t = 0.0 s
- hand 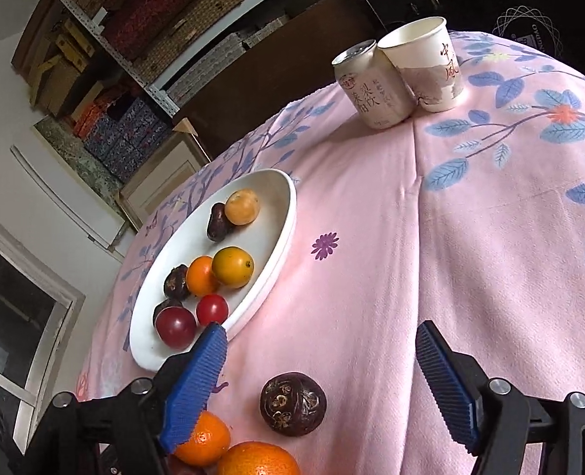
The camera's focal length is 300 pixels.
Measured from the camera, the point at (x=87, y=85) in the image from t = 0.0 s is 120.4 centimeters away.
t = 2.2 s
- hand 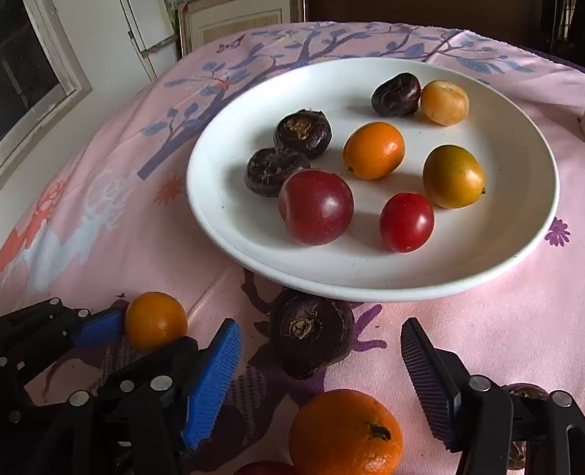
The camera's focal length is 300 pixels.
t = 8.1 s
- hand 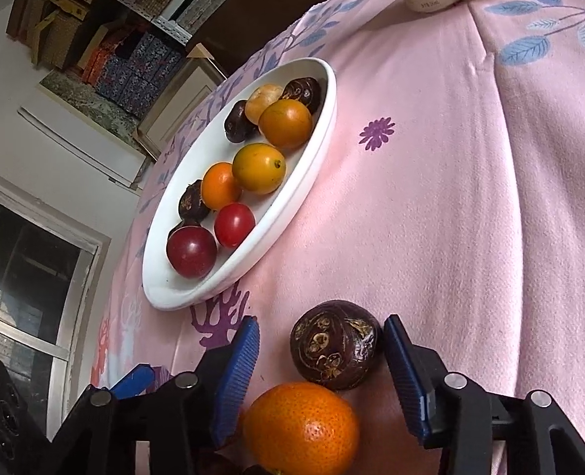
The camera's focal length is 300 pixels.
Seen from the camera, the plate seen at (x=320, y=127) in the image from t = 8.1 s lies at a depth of 16.1 centimeters.
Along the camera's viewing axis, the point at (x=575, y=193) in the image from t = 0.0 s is 11.6 centimeters out.
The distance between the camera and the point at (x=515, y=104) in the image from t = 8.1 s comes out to 11.0 centimeters.
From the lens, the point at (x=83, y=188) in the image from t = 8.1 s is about 120.4 centimeters away.
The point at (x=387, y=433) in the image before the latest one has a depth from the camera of 8.5 centimeters.
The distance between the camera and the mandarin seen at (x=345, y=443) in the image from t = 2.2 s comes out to 8.3 centimeters.
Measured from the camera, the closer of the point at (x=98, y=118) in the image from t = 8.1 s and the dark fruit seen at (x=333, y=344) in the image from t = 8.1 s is the dark fruit seen at (x=333, y=344) in the image from t = 8.1 s.
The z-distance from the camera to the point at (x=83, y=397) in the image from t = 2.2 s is 6.6 centimeters.
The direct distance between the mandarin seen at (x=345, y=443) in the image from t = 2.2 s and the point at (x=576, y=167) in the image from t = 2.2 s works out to 27.0 centimeters.
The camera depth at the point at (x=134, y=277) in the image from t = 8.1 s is 42.5 centimeters.
